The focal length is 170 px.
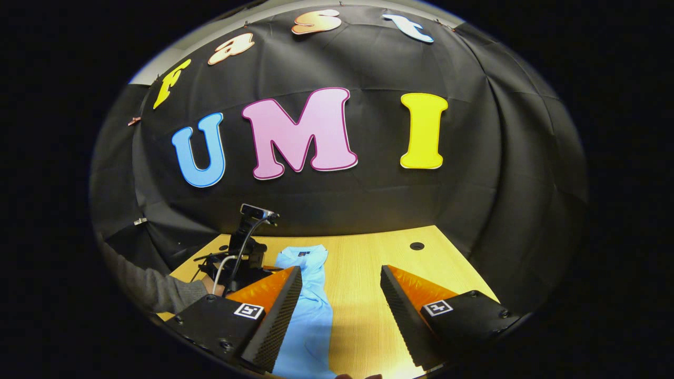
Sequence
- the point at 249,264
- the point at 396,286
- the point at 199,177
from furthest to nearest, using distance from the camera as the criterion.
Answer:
1. the point at 199,177
2. the point at 249,264
3. the point at 396,286

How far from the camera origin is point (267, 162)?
1.809 ft

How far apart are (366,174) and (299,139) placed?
260 millimetres

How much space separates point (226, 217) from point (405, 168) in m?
0.81

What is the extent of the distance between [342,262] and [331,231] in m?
0.19

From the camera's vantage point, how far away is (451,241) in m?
0.66

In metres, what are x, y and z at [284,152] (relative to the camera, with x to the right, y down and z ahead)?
(-0.181, -0.159, 0.534)

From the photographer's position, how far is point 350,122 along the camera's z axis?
48.4 centimetres

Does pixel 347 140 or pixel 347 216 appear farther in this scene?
pixel 347 216

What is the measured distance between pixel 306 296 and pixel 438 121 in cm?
72.9

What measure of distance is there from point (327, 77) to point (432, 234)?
75.4cm

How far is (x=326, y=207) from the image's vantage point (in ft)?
2.08

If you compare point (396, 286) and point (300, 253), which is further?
point (300, 253)

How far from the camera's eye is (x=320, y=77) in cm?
41.5

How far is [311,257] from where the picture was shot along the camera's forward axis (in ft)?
1.84

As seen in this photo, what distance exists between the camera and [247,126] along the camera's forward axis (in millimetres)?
490

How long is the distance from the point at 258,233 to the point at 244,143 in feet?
1.54

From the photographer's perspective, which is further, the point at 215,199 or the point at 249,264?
the point at 215,199

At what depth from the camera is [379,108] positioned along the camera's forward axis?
0.46m

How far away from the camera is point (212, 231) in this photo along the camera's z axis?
700 millimetres

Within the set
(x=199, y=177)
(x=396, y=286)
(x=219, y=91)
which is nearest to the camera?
(x=396, y=286)

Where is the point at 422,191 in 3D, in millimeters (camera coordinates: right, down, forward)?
(320, -8, 583)

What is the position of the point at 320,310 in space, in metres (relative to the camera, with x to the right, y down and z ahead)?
(-0.042, 0.321, 0.313)
